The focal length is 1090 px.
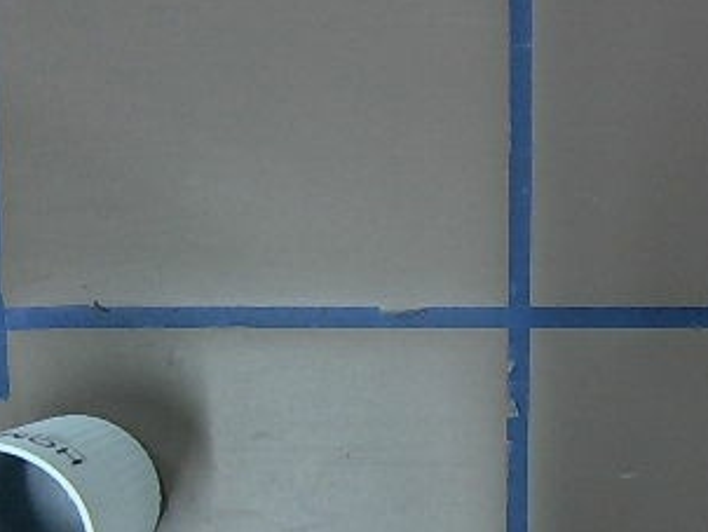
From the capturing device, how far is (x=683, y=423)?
1.590 ft

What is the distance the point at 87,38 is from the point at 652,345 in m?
0.290

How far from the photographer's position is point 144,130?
1.690 feet

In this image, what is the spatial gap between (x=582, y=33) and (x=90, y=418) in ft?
0.935

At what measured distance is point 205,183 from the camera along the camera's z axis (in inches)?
20.15

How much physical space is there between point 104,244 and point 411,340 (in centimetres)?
14.7

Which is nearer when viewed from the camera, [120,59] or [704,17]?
[704,17]

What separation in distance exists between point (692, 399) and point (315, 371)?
0.175 metres

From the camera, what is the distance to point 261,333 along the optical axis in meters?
0.509

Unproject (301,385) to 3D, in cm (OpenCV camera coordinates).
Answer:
(-2.4, 5.5, 50.7)

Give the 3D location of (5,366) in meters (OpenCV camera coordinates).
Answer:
(-0.160, 0.048, 0.524)

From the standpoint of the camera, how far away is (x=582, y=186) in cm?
49.0

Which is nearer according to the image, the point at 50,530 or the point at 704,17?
the point at 704,17

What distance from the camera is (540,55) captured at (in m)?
0.492

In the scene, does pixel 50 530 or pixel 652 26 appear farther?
pixel 50 530

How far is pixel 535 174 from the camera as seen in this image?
0.493 metres

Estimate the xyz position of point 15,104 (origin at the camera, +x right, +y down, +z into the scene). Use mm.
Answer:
(-151, -72, 522)

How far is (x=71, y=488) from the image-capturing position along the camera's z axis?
421 millimetres

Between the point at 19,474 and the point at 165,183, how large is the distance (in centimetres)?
15.2

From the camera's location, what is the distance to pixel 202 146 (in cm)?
51.2

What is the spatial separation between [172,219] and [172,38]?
80 mm
